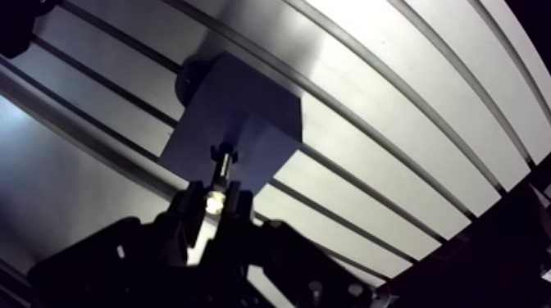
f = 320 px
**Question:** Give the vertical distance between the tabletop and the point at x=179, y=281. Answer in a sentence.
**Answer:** Measured up from the tabletop, the point at x=179, y=281 is at 19.0cm.

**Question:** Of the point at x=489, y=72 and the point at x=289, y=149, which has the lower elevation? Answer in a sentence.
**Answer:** Of the point at x=489, y=72 and the point at x=289, y=149, the point at x=489, y=72 is lower.

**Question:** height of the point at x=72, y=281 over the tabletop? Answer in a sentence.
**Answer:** Measured up from the tabletop, the point at x=72, y=281 is at 19.5cm.

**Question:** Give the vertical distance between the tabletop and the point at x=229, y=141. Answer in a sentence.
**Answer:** Measured up from the tabletop, the point at x=229, y=141 is at 7.1cm.

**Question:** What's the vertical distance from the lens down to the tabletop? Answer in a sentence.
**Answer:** The camera is 23.9cm above the tabletop.

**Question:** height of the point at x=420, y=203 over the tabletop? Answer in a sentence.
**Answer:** Measured up from the tabletop, the point at x=420, y=203 is at 0.0cm.

